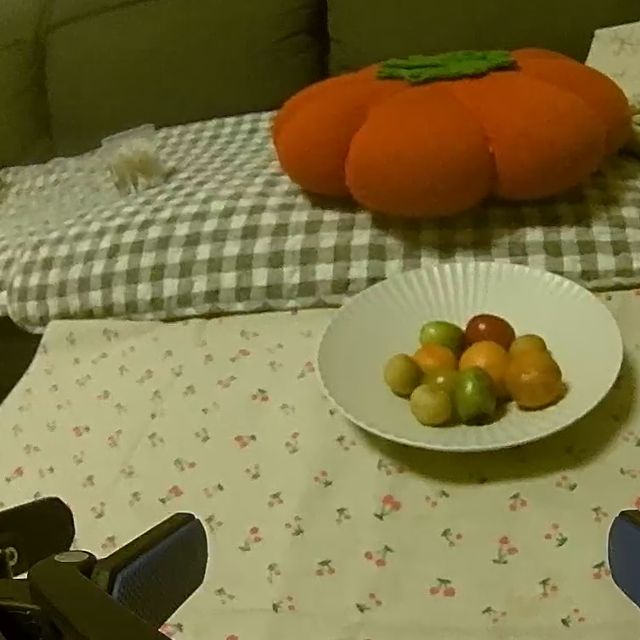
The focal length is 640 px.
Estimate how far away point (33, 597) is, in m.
0.08
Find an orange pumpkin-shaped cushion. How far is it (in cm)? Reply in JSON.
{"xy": [438, 133], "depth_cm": 51.2}
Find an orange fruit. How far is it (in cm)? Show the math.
Pixel: (533, 374)
Opposite edges: (526, 350), (541, 407)
Size in the image = √((541 - 526)² + (407 - 350)²) = 59 px
True size ≈ 3.7 cm
Depth = focal length · true size / size in the image = 640 · 3.7 / 59 = 40.1 cm
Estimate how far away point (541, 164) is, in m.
0.52
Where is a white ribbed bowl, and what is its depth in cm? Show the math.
Pixel: (376, 325)
Opposite edges: (318, 356), (622, 356)
Size in the image = 622 - 318 = 304 px
True size ≈ 21.1 cm
Depth = focal length · true size / size in the image = 640 · 21.1 / 304 = 44.4 cm
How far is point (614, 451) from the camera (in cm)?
39.3
